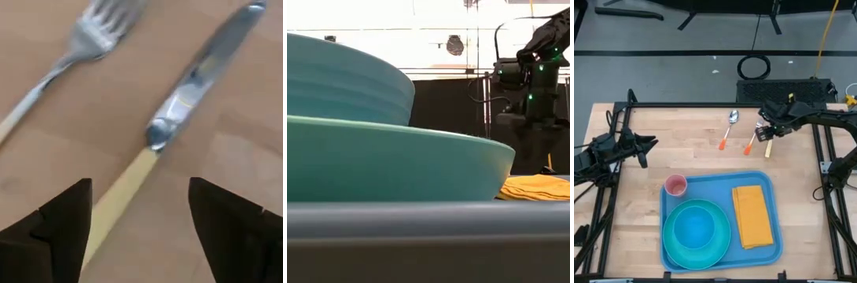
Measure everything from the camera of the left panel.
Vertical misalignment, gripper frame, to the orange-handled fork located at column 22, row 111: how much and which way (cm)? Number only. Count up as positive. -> 2.0
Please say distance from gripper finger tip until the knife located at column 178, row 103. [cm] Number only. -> 6.7
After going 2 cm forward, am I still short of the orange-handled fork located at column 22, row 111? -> Yes.
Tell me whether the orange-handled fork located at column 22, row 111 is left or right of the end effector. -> left
